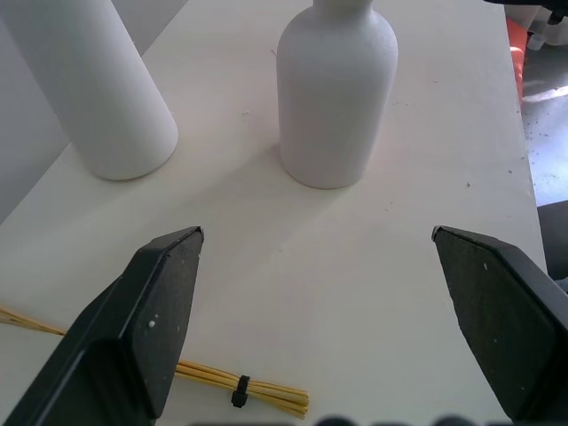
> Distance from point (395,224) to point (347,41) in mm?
129
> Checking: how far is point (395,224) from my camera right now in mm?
251
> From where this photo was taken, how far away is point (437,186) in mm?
269
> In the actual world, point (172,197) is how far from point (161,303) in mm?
212
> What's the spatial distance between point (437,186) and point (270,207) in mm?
130
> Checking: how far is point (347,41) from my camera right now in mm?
181
